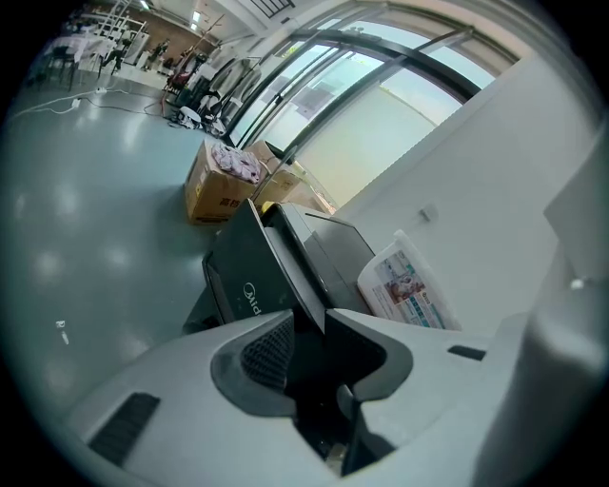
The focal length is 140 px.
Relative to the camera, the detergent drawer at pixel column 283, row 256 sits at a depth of 14 cm.
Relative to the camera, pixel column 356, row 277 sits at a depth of 21 cm.
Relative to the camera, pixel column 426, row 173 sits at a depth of 67 cm.
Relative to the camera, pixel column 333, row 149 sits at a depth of 125 cm.
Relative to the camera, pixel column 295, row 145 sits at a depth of 140 cm.
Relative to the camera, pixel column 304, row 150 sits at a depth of 140 cm.
